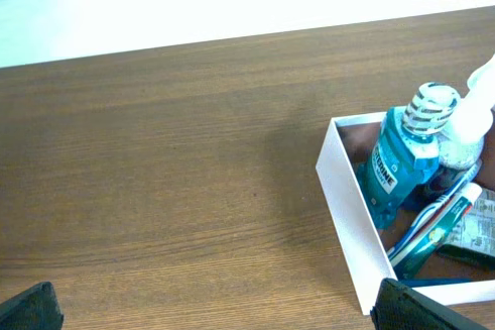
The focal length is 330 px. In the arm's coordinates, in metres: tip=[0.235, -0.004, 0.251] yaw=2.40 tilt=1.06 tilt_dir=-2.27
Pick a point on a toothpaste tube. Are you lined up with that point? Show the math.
Toothpaste tube: pixel (410, 257)
Spot straight below the gripper: below the image
Offset right in the image: about 0.184 m
Offset up in the image: about 0.102 m
Image right, in the arm's axes = (cos(yaw), sin(yaw)) = (cos(2.40), sin(2.40)) = (-0.737, 0.675)
Image up, in the arm's axes = (-sin(yaw), cos(yaw)) = (-0.675, -0.737)
Move = offset right * image right + offset up * image up = 0.184 * (-0.737, 0.675) + 0.102 * (-0.675, -0.737) = (-0.204, 0.049) m
Goal = tip + move = (0.235, -0.004) + (-0.204, 0.049) = (0.031, 0.045) m
Distance to move = sqrt((-0.204)^2 + 0.049^2) = 0.210 m
Lined up (within 0.02 m)? 0.210 >= 0.02, so no
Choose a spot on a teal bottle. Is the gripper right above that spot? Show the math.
Teal bottle: pixel (401, 166)
Spot straight below the gripper: below the image
Offset right in the image: about 0.155 m
Offset up in the image: about 0.154 m
Image right, in the arm's axes = (cos(yaw), sin(yaw)) = (cos(2.40), sin(2.40)) = (-0.737, 0.675)
Image up, in the arm's axes = (-sin(yaw), cos(yaw)) = (-0.675, -0.737)
Move = offset right * image right + offset up * image up = 0.155 * (-0.737, 0.675) + 0.154 * (-0.675, -0.737) = (-0.218, -0.009) m
Goal = tip + move = (0.235, -0.004) + (-0.218, -0.009) = (0.017, -0.013) m
Distance to move = sqrt((-0.218)^2 + (-0.009)^2) = 0.218 m
Lined up (within 0.02 m)? 0.218 >= 0.02, so no
